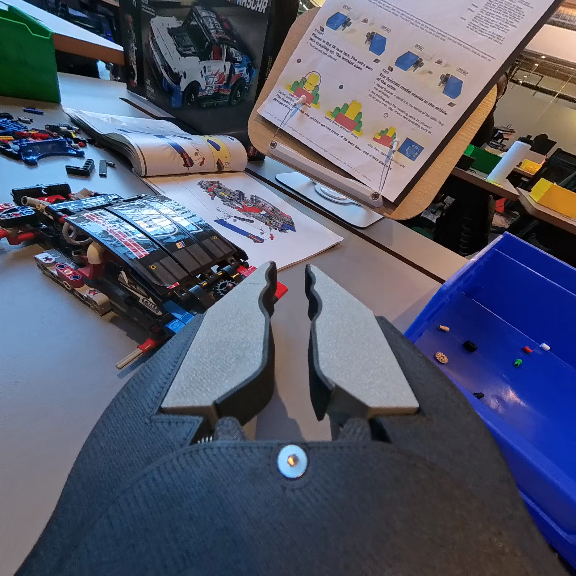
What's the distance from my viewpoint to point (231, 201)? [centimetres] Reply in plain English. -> The depth is 38.1 centimeters.
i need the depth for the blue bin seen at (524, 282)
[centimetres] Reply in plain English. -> I'd say 33.5 centimeters.
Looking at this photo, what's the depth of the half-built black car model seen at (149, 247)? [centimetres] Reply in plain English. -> 16.3 centimeters.
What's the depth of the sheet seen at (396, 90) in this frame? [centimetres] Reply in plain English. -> Around 37.9 centimeters.
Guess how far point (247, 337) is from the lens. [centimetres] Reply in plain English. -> Roughly 8.5 centimeters from the viewpoint.
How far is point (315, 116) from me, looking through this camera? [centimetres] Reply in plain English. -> 41.1 centimeters.
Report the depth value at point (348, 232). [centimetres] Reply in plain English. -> Depth: 43.5 centimeters.
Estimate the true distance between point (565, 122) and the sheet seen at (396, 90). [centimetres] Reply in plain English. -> Close to 707.4 centimeters.
